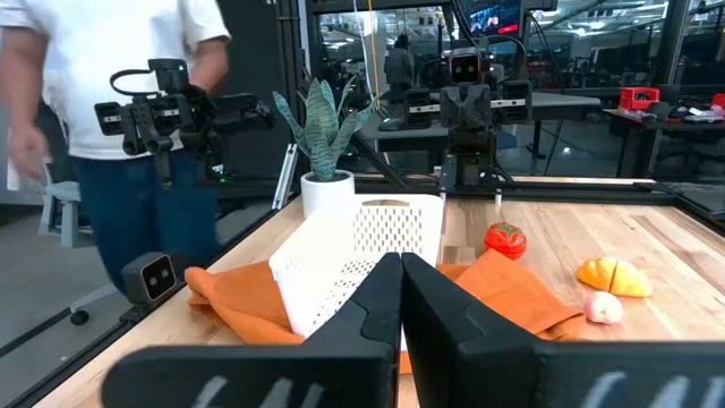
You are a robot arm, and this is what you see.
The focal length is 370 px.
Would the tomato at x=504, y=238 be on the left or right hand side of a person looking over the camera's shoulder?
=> Right.
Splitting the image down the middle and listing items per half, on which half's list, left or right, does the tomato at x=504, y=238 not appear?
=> Left.
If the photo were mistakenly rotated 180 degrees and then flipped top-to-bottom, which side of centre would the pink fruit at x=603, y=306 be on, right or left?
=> Left.
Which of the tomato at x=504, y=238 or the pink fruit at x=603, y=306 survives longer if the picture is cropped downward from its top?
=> The pink fruit.
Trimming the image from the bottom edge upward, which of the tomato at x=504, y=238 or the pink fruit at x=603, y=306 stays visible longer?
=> The tomato.
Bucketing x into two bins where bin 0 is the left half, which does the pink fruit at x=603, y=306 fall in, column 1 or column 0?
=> Column 1.
